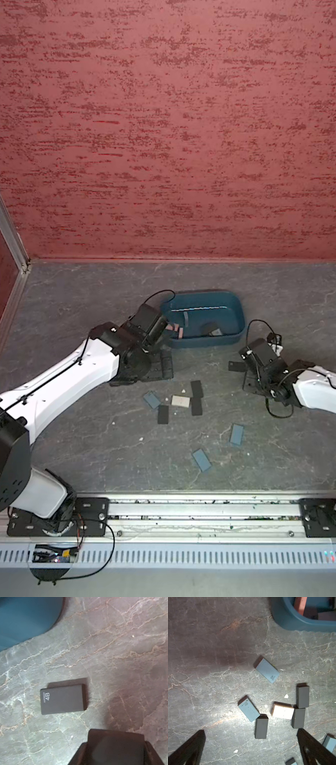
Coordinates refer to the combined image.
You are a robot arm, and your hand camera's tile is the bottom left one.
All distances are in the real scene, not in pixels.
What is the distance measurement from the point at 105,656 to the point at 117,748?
0.266 feet

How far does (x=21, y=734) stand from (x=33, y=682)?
0.05 meters

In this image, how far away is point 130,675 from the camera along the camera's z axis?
11.4cm

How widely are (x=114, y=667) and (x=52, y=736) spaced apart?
0.311ft

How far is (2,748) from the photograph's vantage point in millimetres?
162

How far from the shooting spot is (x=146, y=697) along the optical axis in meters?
0.11

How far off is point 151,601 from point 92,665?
0.09 meters

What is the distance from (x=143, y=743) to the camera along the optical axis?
81 mm

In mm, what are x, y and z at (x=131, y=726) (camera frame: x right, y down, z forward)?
(46, 42, 111)

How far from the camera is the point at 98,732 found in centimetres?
9.5

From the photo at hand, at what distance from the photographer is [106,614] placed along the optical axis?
0.13 metres

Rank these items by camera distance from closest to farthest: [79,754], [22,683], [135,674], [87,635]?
[79,754]
[135,674]
[87,635]
[22,683]

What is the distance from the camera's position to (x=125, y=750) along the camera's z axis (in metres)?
0.08

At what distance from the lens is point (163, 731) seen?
9.9 centimetres

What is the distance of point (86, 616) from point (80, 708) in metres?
0.09

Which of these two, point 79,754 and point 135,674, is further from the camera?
point 135,674

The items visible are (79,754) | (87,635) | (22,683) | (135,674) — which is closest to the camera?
(79,754)

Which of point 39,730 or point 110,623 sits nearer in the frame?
point 110,623

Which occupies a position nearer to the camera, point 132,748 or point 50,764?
point 132,748

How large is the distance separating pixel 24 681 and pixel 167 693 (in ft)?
0.51

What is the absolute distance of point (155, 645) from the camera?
0.11 meters

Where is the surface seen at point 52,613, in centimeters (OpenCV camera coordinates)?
(-2.8, -6.1, 13.0)

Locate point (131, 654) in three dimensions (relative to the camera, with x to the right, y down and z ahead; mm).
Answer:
(49, -26, 115)
